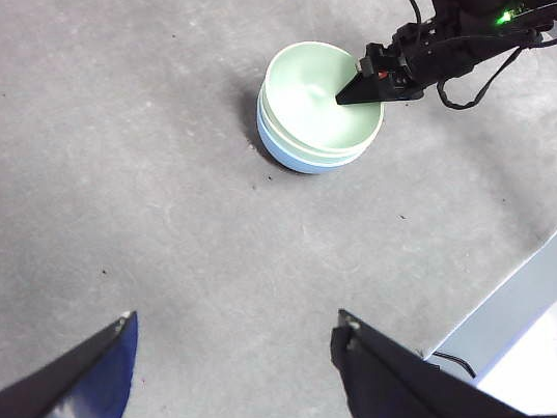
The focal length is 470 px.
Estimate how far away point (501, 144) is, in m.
0.68
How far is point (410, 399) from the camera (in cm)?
8.8
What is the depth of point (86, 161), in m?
0.52
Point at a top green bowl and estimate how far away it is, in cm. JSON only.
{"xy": [308, 73], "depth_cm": 56.8}
